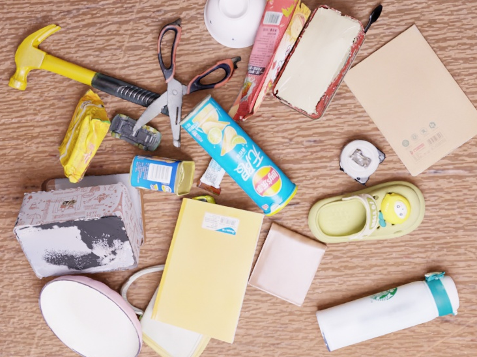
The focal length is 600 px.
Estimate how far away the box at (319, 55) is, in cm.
96.0
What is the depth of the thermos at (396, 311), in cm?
96.5
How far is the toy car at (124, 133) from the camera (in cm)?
102.2
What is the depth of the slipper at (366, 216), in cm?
96.2
